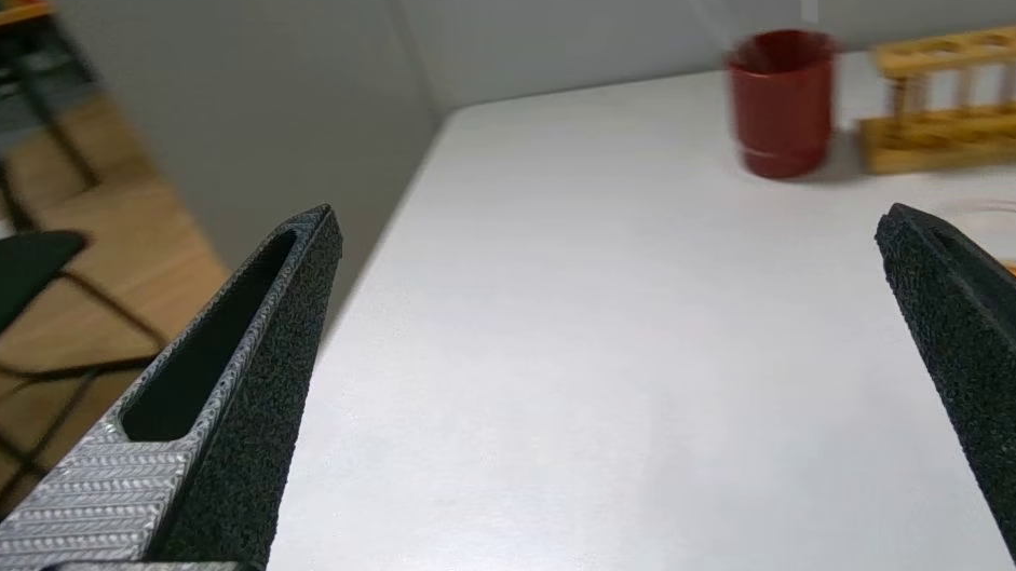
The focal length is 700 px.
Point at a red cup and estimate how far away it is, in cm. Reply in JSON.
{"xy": [769, 85], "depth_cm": 48.2}
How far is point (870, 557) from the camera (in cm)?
29.6
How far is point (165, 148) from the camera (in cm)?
88.1
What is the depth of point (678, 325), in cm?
43.0
